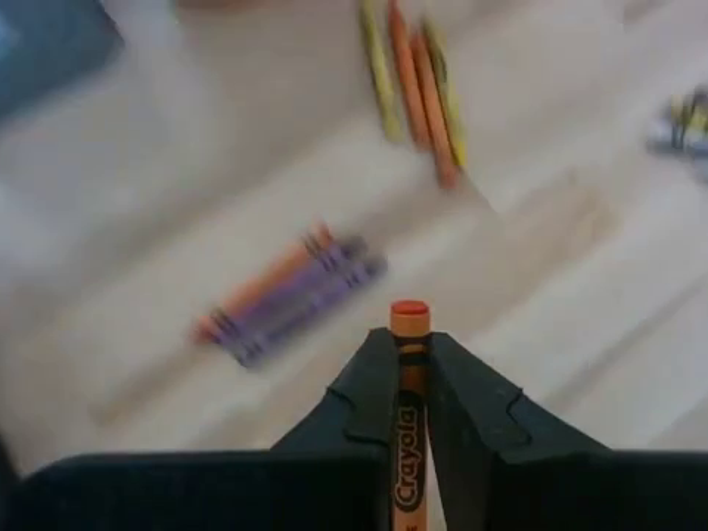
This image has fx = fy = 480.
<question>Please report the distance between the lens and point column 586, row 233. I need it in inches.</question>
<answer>Roughly 9.8in from the viewpoint.</answer>
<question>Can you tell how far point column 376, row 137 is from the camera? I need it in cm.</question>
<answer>About 26.4cm.</answer>
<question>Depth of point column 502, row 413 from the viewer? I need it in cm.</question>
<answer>Around 6.7cm.</answer>
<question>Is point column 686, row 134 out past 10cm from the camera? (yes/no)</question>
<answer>Yes</answer>
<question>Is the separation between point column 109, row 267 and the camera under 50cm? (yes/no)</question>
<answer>Yes</answer>
